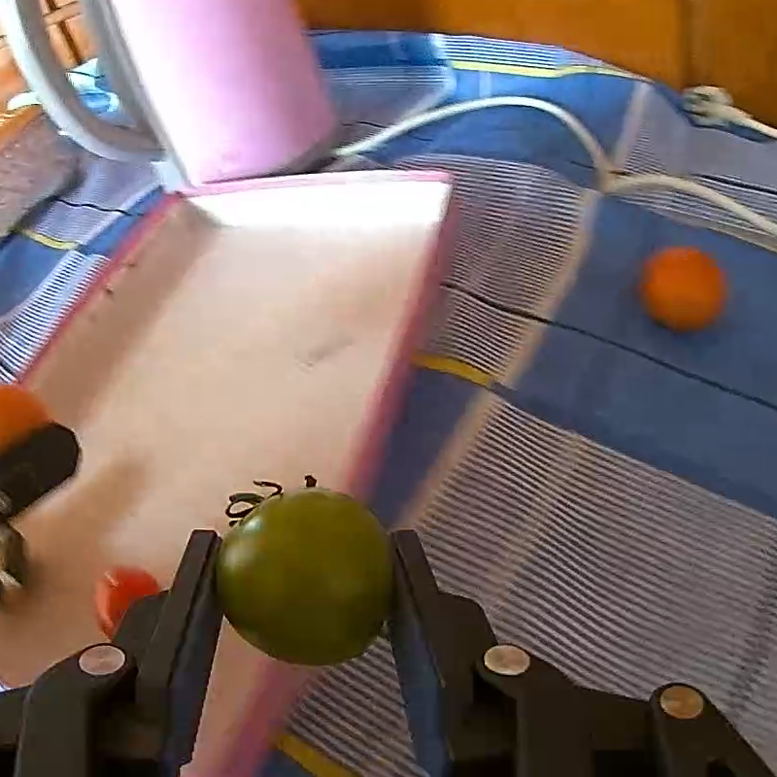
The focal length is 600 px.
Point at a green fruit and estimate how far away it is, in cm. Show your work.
Pixel: (306, 565)
Opposite edges: (217, 576), (391, 576)
Apparent span = 391 − 217 = 174 px
True span ≈ 3.1 cm
Depth = focal length × true span ÷ apparent span = 600 × 3.1 ÷ 174 = 10.7 cm
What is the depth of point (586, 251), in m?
0.27
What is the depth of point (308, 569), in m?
0.10
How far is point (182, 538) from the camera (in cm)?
22.2
